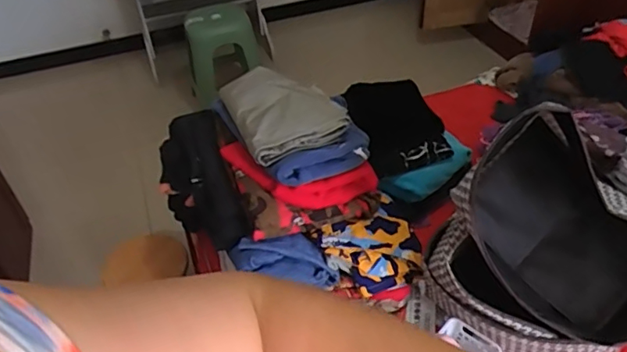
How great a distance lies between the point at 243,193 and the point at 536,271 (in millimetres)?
666

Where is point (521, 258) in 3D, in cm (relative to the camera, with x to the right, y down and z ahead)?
(44.1, 17.5, 112.4)

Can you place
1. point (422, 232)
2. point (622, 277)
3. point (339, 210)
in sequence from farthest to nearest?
point (422, 232) > point (339, 210) > point (622, 277)

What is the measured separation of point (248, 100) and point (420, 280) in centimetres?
60.9

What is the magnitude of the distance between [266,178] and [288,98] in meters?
0.222

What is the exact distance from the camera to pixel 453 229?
3.829 feet

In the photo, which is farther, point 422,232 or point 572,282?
point 422,232

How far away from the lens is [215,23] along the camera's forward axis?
7.608 feet

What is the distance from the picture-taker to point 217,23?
2316mm

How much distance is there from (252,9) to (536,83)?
1.614 metres

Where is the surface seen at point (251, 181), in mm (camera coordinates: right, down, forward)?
(-145, 13, 1259)

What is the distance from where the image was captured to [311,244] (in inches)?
48.19

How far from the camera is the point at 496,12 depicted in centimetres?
262.4

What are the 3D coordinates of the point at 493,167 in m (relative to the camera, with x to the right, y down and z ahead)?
(0.384, -0.019, 1.134)

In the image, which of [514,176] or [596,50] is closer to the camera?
[514,176]

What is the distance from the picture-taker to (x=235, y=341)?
0.364m

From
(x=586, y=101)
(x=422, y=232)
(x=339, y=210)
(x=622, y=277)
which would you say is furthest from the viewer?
(x=586, y=101)

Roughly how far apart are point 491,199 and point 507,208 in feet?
0.123

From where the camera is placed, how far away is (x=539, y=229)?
43.96 inches

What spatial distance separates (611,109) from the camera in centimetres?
149.7

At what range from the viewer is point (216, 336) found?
1.169ft

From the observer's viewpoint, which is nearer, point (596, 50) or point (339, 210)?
point (339, 210)

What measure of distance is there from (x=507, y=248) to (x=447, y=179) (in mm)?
333
